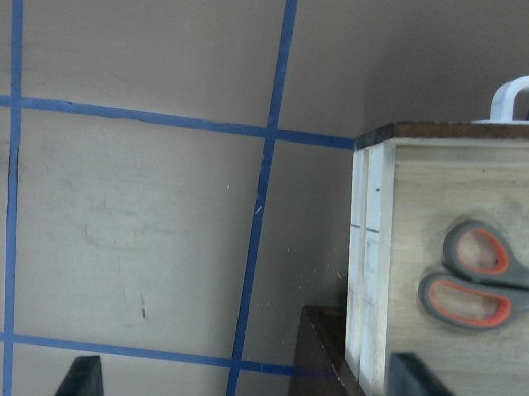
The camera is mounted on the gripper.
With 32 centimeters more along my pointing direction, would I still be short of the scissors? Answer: no
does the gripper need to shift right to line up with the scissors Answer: yes
